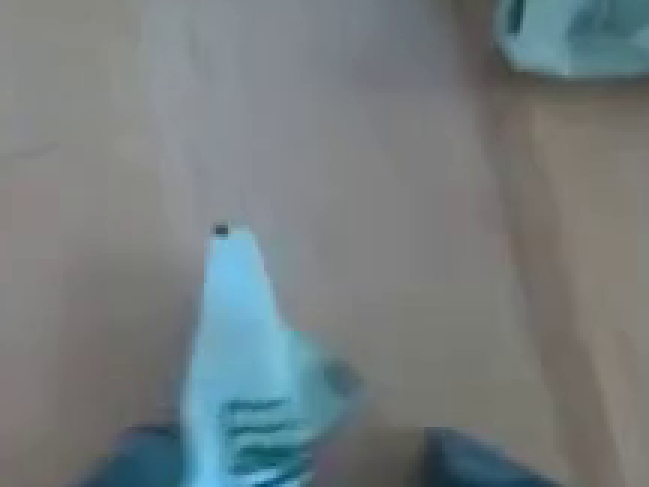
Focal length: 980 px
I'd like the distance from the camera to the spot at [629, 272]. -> Around 0.110 m.
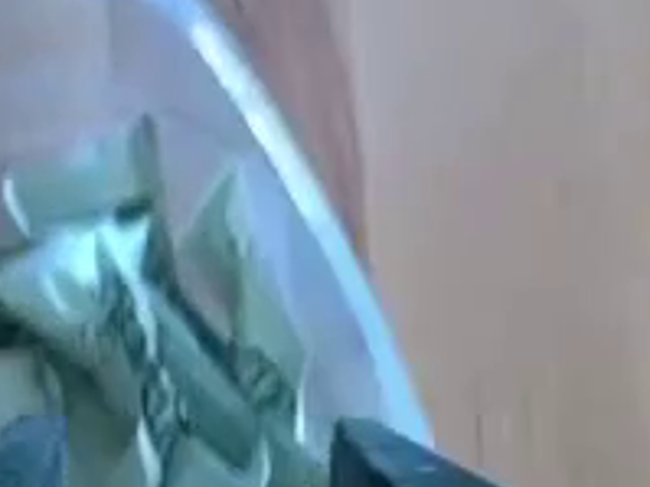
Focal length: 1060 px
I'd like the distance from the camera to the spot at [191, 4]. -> Around 0.200 m.
